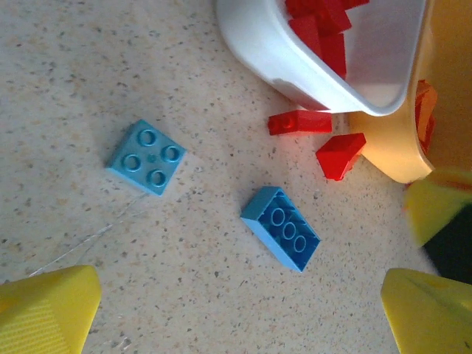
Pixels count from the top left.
Input: The square blue plate at (147, 156) is the target. Which way does the red chunk have to move in the image to reach it, right or left?
Output: left
Input: If a person carried the red chunk to the square blue plate at (147, 156), would they be moving it farther from the camera or closer to the camera?
Output: closer
Input: Is the oblong blue brick at (281, 228) narrow enough to fit between gripper fingers opened all the way to 0.06 meters?
Output: Yes.
Input: On screen, relative to the oblong blue brick at (281, 228), is the red chunk up or down?
Output: up
Input: Moving the square blue plate at (147, 156) toward the oblong blue brick at (281, 228): is that a move to the left or to the right in this view?
Output: right
Input: Picture-wise, does getting the oblong blue brick at (281, 228) to the square blue plate at (147, 156) require moving it down or up?
Output: up
